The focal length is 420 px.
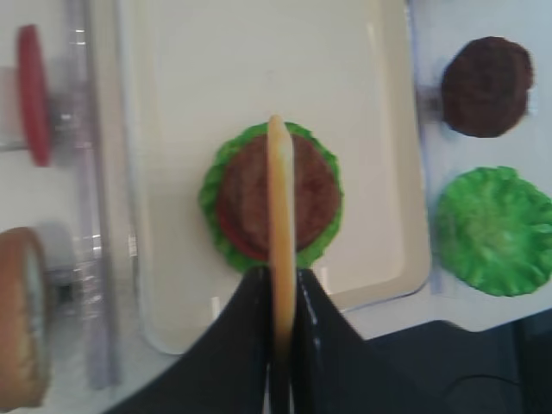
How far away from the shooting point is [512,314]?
0.43m

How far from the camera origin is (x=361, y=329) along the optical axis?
370 mm

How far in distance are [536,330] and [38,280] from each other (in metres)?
0.48

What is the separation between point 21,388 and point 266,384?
155mm

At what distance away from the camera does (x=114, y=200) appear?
0.30 metres

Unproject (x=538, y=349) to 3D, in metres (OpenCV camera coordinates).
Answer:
(0.280, 0.173, 0.456)

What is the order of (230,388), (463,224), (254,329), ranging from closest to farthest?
1. (230,388)
2. (254,329)
3. (463,224)

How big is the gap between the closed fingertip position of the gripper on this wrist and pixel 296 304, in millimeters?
26

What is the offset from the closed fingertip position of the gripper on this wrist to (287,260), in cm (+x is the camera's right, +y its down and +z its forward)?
(0.1, -1.3, -3.4)

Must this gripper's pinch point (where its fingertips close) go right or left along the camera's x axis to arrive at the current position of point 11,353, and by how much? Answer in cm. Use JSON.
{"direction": "left", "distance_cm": 11.8}

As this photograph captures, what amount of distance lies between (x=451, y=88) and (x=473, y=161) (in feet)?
0.28

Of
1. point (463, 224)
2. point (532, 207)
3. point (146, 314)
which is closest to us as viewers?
point (146, 314)

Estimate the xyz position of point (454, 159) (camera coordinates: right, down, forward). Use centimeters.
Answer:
(17.6, -2.8, 42.2)

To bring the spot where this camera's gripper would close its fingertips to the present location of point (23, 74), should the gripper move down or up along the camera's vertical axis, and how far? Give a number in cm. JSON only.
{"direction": "up", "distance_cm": 8.8}

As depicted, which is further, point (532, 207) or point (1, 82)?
point (532, 207)

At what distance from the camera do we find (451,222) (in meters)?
0.40

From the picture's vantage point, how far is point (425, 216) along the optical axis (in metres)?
0.37

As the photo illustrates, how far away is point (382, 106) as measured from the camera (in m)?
0.39

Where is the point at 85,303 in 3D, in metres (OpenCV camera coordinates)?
(-0.129, 0.078, 0.289)

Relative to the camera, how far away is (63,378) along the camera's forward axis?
0.919ft

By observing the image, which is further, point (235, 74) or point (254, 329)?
point (235, 74)

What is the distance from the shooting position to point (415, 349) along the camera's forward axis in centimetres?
39.5

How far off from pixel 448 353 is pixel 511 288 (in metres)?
0.10

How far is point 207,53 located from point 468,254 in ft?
0.96

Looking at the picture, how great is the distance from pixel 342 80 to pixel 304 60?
0.04 m

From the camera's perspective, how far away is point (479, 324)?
1.363ft

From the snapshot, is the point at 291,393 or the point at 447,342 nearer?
the point at 291,393
